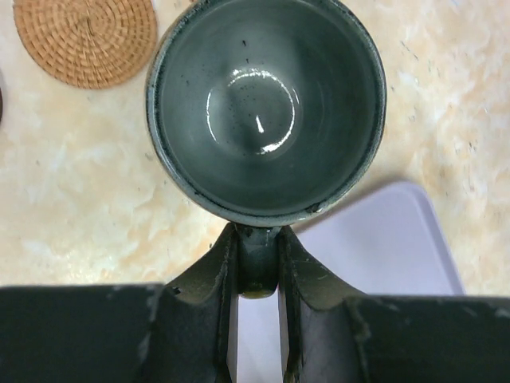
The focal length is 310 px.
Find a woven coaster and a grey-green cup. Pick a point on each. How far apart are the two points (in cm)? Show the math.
Woven coaster: pixel (92, 44), depth ≈ 23.1 cm
Grey-green cup: pixel (266, 105), depth ≈ 12.8 cm
Offset across the image ≈ 14.8 cm
Depth offset = 23.1 − 12.8 = 10.3 cm
Total distance = √(offset across the image² + depth offset²) = √(14.8² + 10.3²) = 18.0 cm
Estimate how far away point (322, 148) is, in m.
0.124
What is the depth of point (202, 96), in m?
0.120
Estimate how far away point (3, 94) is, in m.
0.228
